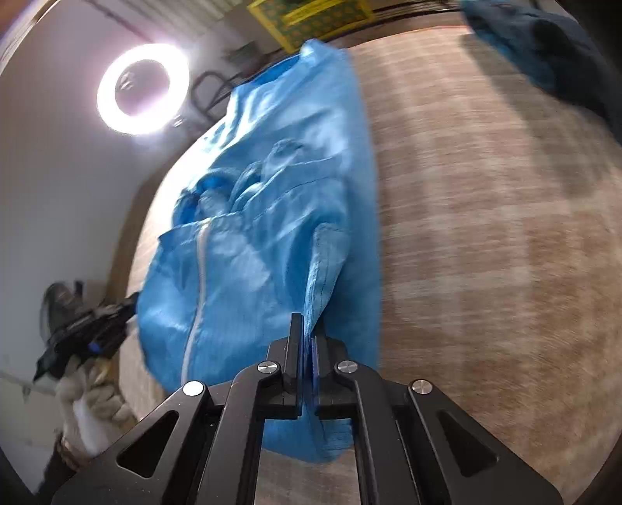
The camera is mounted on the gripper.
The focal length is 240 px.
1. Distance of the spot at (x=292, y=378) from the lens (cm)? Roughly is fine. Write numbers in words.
Eight centimetres
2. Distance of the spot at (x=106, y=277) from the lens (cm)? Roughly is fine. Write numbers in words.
One hundred eighty-four centimetres
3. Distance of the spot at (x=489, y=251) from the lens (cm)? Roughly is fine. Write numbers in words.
Eleven centimetres
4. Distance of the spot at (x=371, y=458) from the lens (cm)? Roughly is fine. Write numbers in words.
Four centimetres
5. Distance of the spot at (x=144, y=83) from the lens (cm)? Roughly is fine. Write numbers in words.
Forty centimetres
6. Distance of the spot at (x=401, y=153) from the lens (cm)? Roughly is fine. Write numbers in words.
Seventeen centimetres
